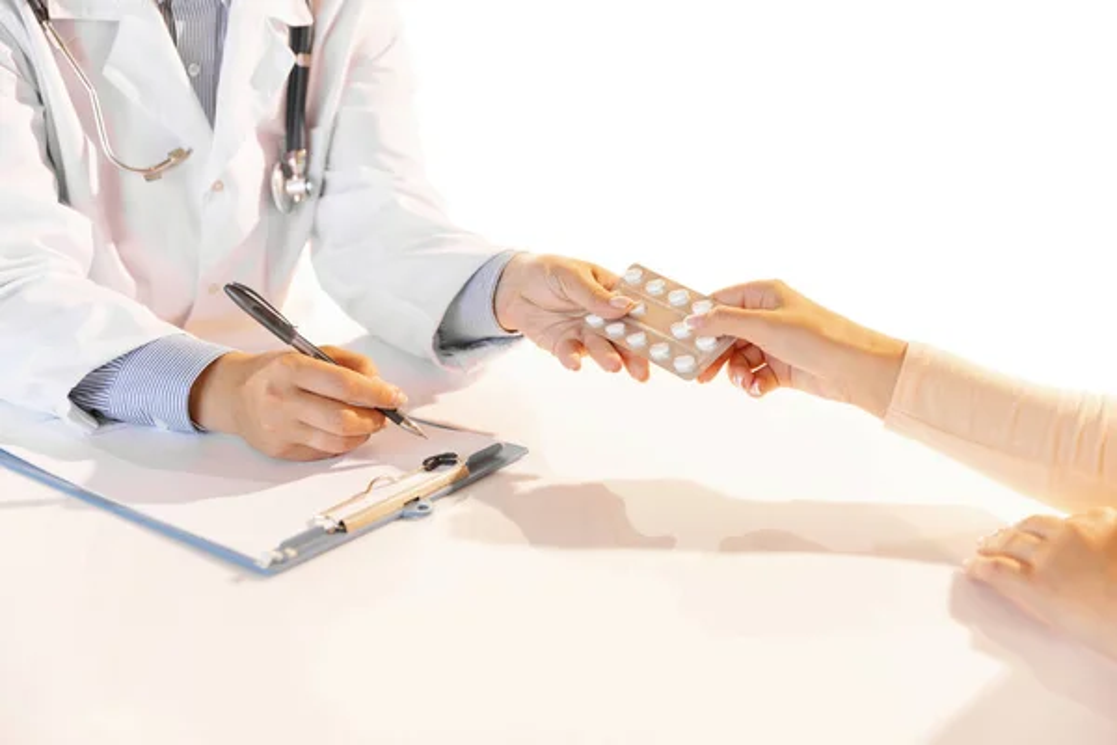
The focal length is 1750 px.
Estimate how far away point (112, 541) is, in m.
0.919
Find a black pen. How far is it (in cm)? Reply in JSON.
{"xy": [298, 339], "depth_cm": 104.4}
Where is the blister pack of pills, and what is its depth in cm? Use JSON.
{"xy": [661, 325], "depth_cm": 104.8}
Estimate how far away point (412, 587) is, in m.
0.884
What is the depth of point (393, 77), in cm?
127.5
